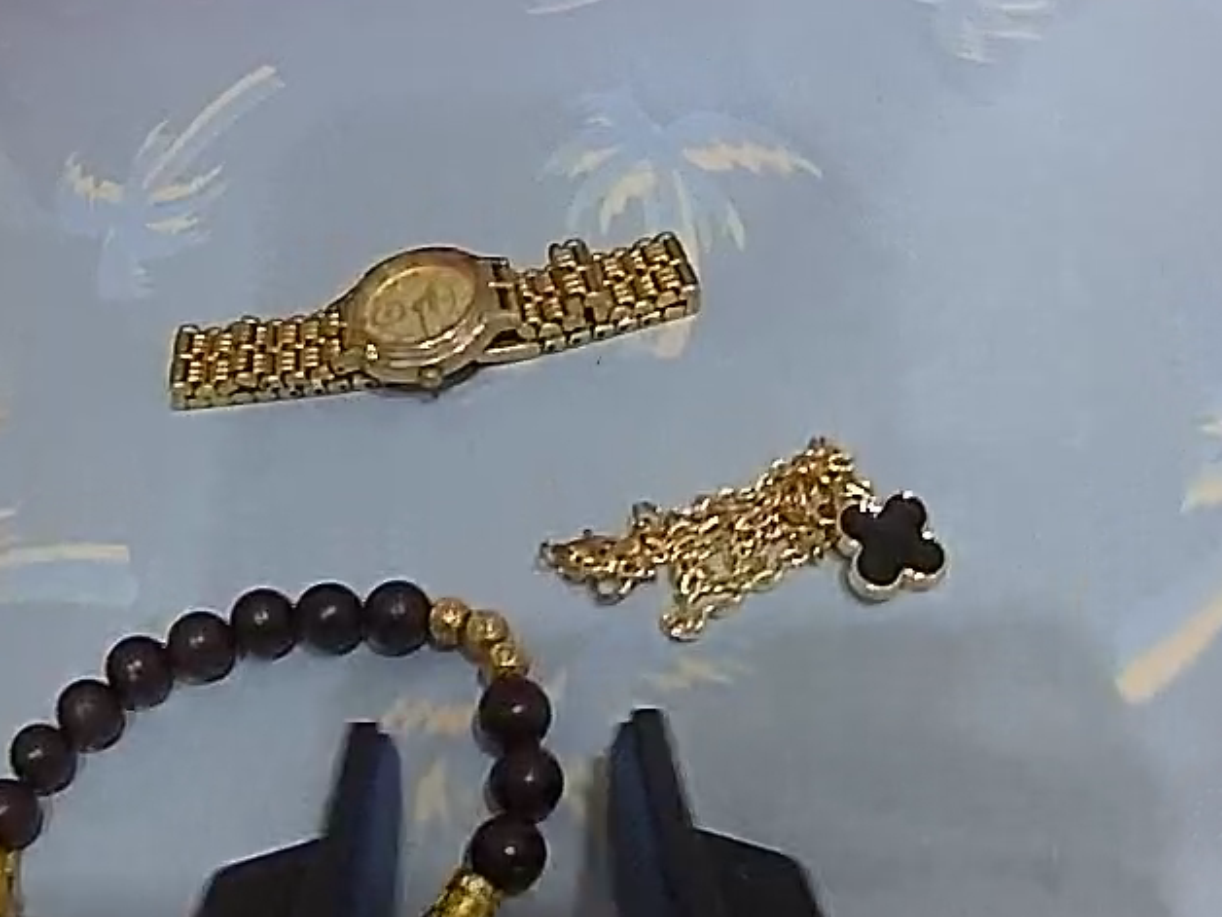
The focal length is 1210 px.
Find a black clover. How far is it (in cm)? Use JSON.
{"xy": [894, 550], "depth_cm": 13.8}
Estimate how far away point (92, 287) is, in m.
0.185
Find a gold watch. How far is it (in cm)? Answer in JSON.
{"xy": [429, 312], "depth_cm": 16.4}
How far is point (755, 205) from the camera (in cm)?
17.8
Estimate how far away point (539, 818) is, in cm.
12.7
